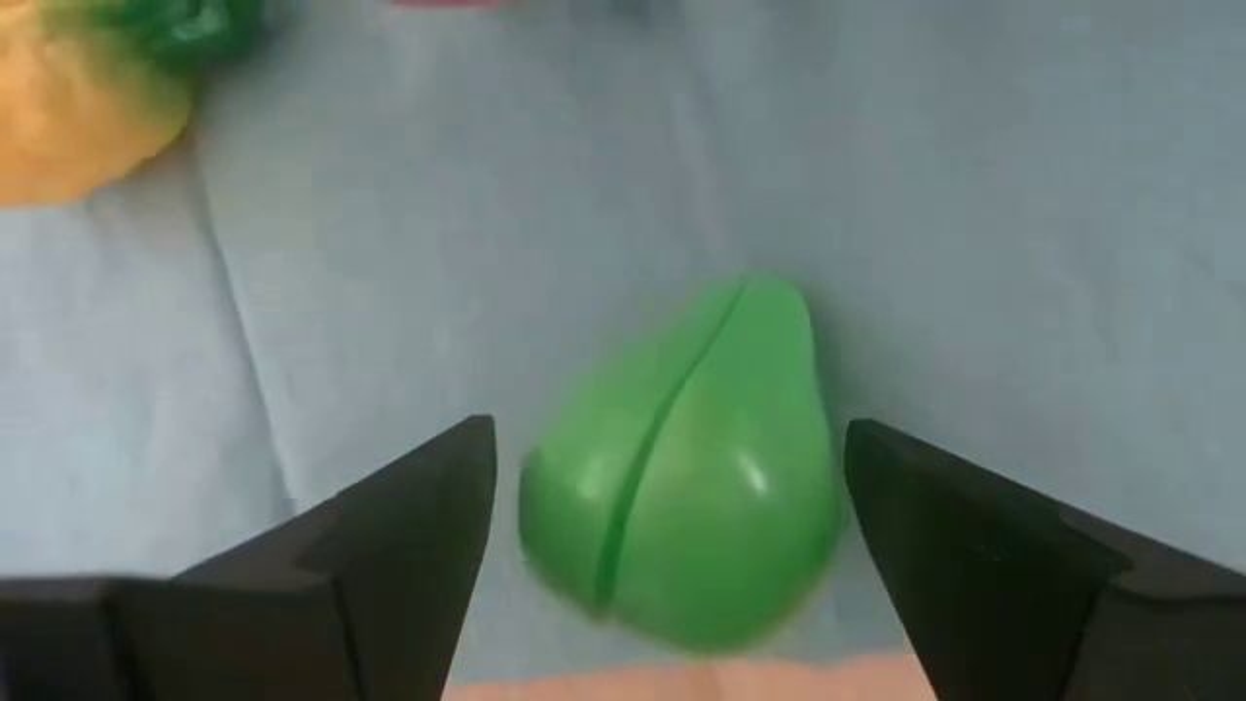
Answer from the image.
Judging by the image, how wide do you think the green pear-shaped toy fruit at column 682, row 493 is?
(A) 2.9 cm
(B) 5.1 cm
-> B
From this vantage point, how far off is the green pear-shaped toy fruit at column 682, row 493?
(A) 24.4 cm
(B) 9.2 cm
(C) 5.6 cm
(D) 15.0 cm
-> B
